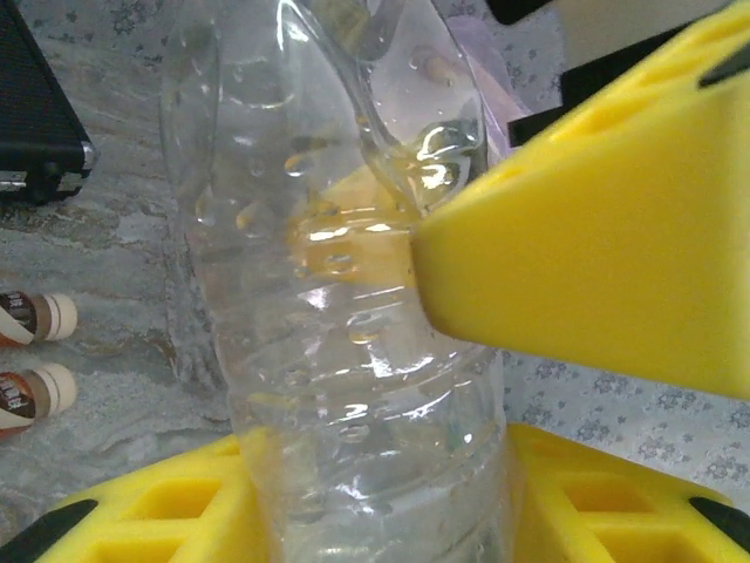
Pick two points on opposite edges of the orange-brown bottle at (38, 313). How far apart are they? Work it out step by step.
Real span ≈ 2.9 cm
Opposite edges: (38, 296), (38, 340)
Span in pixels = 340 − 296 = 44 px
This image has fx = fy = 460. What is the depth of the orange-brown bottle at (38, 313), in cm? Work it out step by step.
Distance from the camera = focal length × real span ÷ span in pixels = 460 × 2.9 ÷ 44 = 30.3 cm
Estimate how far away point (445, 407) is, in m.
0.07
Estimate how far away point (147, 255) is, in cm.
42.1
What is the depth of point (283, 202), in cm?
7.2
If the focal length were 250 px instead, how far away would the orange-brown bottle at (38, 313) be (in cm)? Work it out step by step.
Distance from the camera = focal length × real span ÷ span in pixels = 250 × 2.9 ÷ 44 = 16.5 cm
